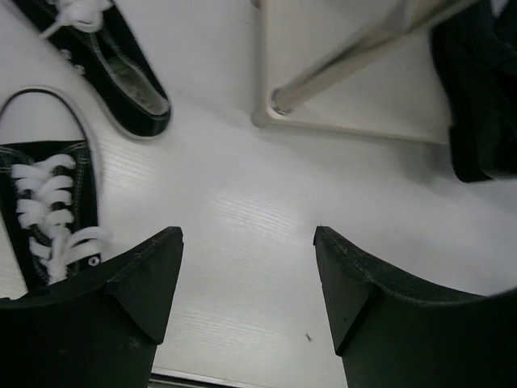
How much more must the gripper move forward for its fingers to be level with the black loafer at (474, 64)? roughly 30.5 cm
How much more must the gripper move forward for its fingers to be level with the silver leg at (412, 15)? roughly 11.6 cm
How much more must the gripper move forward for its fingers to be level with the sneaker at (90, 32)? roughly 18.3 cm
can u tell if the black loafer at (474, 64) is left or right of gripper right
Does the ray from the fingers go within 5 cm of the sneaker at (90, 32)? no
